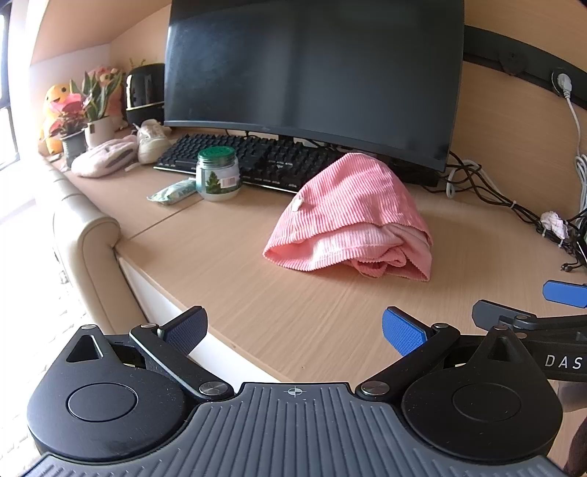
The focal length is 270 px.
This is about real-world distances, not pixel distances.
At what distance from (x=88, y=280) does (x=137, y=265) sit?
0.096 metres

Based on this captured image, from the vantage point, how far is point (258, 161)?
51.6 centimetres

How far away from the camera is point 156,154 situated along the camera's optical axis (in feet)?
1.993

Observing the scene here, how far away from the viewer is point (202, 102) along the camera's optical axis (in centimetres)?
56.6

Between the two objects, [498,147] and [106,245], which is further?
[498,147]

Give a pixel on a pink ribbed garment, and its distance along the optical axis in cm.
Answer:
(352, 217), 31.4 cm

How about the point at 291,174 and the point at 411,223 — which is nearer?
the point at 411,223

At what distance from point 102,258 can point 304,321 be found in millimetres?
305

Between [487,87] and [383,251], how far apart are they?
446 mm

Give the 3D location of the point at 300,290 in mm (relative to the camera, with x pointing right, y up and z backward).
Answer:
(6, -53, -306)

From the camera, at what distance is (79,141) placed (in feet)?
2.085

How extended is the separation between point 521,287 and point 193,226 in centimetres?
50.3

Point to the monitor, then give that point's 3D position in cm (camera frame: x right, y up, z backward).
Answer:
[312, 66], at (3.1, 31.2, -41.3)

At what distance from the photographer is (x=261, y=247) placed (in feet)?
1.201

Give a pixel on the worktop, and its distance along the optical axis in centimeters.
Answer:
[293,315], 27.7 centimeters

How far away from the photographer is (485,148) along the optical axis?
1.506 feet

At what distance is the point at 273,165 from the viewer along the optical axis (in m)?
0.506

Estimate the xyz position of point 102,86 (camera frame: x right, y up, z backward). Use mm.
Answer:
(-760, 620, -758)

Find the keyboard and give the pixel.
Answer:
(239, 154)

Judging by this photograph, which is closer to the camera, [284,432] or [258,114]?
[284,432]

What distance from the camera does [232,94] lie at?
0.518 m
